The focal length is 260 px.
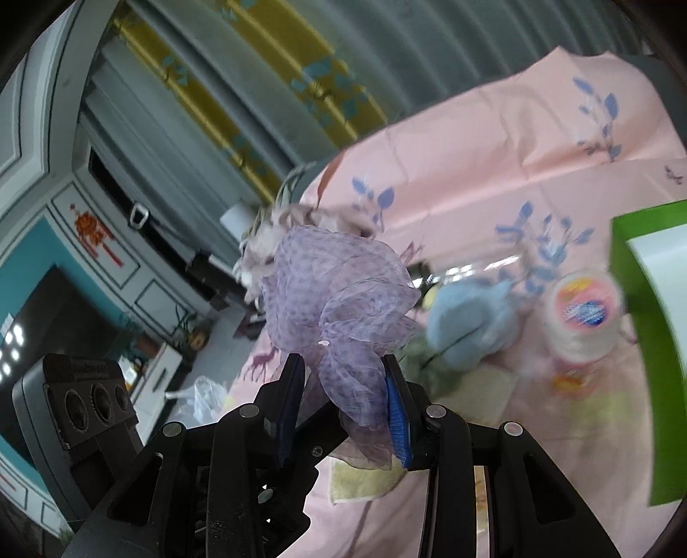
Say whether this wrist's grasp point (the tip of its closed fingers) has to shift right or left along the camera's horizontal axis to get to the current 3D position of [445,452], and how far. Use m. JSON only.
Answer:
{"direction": "right", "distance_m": 0.026}

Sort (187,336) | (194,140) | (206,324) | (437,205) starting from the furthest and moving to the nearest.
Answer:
1. (206,324)
2. (187,336)
3. (194,140)
4. (437,205)

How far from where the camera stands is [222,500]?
39 mm

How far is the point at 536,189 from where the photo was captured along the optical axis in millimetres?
348

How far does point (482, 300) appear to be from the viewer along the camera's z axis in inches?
8.14

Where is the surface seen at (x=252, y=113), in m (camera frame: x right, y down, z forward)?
(-0.361, -0.732, 0.850)

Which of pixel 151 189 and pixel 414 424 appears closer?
pixel 414 424

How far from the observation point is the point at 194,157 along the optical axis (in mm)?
1112

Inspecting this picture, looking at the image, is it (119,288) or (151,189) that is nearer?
(151,189)

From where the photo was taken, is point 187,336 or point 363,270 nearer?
point 363,270

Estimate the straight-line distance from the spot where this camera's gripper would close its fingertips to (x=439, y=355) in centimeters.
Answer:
14.5

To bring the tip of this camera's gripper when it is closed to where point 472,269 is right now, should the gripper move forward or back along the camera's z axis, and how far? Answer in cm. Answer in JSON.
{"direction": "forward", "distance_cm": 21.5}

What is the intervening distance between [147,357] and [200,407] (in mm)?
1403

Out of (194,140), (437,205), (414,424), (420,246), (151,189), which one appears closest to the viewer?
(414,424)

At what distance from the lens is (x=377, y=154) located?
541 millimetres

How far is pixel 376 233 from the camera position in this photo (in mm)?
649

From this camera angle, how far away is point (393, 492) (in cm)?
19.8

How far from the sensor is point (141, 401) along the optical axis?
1.436m

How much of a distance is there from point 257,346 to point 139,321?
6.361 ft

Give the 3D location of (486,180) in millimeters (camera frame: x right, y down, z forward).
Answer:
(294, -229, 445)

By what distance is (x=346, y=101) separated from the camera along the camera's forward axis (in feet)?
2.579

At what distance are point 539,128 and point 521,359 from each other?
0.445m

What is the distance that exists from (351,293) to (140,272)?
251.7 cm

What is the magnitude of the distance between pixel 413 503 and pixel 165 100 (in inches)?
66.26

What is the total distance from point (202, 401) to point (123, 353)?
4.640 feet

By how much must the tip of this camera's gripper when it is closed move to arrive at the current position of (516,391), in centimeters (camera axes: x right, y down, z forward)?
(16.4, 5.6, 6.9)

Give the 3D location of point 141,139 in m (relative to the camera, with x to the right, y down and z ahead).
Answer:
(-1.201, -0.928, 1.045)
